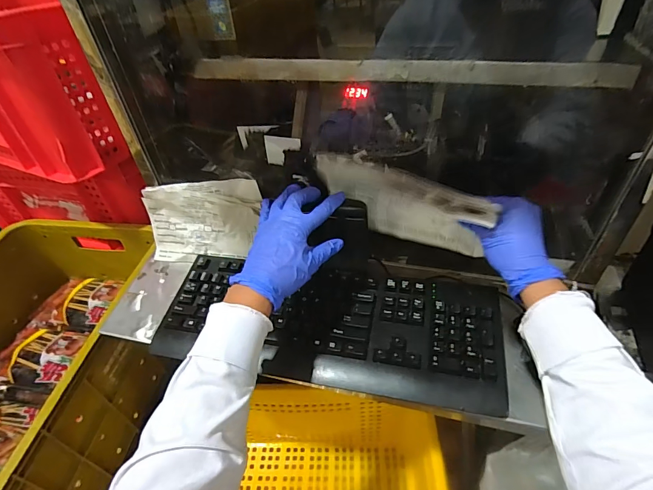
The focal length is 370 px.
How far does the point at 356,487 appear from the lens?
0.832 m

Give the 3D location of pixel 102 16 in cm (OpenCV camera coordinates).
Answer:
(-27.6, -28.2, 45.8)

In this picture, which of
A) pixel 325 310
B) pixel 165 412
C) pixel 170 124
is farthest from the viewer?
pixel 170 124

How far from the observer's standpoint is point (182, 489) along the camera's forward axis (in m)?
0.273

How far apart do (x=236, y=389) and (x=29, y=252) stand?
2.450 feet

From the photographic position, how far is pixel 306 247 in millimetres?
409

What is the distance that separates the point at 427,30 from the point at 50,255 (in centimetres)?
95.6

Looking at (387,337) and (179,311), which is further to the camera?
(179,311)

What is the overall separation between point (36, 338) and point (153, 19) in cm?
66.6

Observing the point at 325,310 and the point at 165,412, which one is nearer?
the point at 165,412

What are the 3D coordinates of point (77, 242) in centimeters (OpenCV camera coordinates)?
(-54.5, -0.6, 81.3)

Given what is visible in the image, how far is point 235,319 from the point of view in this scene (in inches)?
13.69

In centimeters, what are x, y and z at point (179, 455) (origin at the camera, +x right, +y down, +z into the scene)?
(-11.6, 16.7, 29.4)

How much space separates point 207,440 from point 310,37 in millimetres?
1975

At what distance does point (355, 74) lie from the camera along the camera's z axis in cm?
48.8

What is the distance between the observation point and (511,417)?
15.94 inches

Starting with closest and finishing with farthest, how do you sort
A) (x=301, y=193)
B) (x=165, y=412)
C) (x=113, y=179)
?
1. (x=165, y=412)
2. (x=301, y=193)
3. (x=113, y=179)

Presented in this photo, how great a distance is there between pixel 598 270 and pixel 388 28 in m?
0.637

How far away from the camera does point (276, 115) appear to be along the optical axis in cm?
100.2

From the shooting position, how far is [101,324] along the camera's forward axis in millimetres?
582

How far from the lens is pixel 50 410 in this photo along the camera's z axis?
1.639 feet

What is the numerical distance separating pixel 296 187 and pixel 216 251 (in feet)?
0.732
